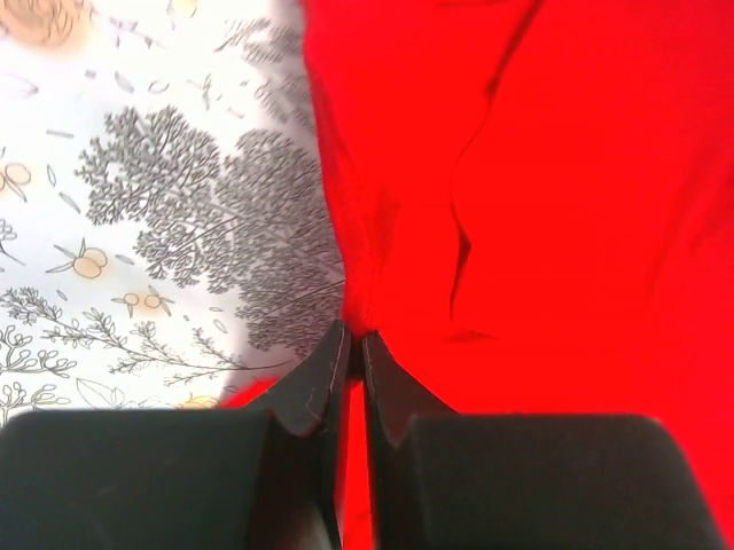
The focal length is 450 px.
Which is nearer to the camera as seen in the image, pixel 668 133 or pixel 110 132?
pixel 110 132

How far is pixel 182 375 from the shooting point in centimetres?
22.6

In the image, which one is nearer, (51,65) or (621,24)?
(51,65)

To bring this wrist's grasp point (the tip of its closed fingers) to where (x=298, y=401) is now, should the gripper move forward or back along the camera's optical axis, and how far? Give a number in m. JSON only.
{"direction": "back", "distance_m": 0.068}

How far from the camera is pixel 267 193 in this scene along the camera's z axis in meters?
0.196

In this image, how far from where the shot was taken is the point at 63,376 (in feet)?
0.698

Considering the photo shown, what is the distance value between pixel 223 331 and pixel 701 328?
0.286 meters

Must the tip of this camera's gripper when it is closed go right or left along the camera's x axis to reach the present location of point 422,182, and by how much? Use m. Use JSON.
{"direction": "right", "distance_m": 0.030}

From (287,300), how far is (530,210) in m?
0.129

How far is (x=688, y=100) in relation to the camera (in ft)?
0.725

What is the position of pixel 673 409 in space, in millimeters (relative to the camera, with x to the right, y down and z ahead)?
(214, 88, 301)

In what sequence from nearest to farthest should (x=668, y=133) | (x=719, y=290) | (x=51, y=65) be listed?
1. (x=51, y=65)
2. (x=668, y=133)
3. (x=719, y=290)

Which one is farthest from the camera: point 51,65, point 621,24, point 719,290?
point 719,290

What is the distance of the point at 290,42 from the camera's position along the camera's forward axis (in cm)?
17.3

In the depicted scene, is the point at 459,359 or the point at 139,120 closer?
the point at 139,120

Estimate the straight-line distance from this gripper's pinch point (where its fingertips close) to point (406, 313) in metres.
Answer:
0.079

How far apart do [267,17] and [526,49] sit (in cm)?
10.9

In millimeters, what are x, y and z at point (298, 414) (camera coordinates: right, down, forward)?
(-10, 22, 75)

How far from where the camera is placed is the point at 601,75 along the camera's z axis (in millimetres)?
205

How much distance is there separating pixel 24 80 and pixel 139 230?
0.065 meters

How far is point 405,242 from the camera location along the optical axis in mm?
202

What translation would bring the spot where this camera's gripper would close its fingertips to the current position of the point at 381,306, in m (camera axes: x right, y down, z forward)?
(0.013, -0.005, 0.069)

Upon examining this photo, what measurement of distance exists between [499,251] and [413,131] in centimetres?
7.7

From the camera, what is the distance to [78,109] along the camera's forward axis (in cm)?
16.7

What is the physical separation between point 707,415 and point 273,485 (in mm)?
373

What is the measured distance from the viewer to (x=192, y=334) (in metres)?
0.218

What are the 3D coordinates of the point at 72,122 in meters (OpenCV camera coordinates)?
(-0.108, -0.060, 0.168)
